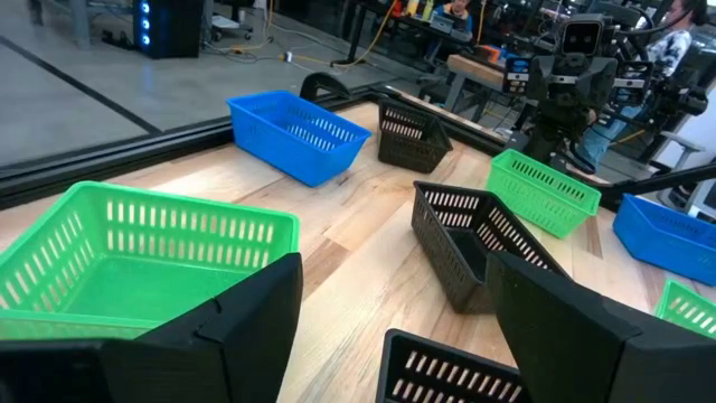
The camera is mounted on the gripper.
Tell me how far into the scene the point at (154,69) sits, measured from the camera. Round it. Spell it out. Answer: two hundred ninety-one centimetres
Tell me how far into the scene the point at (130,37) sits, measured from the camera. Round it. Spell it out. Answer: three hundred fifteen centimetres
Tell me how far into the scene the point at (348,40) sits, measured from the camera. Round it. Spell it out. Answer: five hundred forty-nine centimetres
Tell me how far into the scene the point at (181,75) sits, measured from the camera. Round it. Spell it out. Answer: two hundred ninety-eight centimetres
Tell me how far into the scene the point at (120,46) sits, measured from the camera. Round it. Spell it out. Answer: three hundred thirteen centimetres
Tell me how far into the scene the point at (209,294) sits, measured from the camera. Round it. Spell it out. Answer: twenty-seven centimetres
